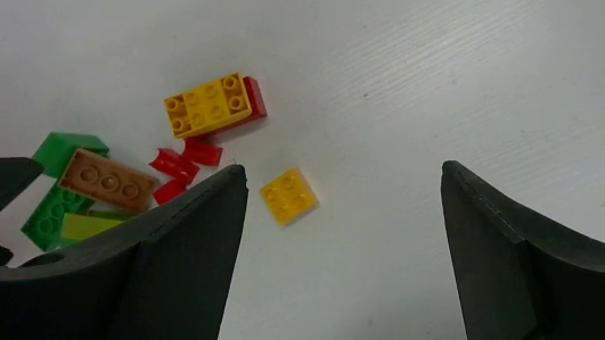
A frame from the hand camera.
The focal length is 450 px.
If you push the green brick at (41, 227) toward the centre of the photo, on which side of it are you, left or right? -> Left.
If you index the photo as a matrix with rows counted from the top, does the green lego at (56, 151) sit in an earlier row than the green brick at (41, 227)? -> Yes.
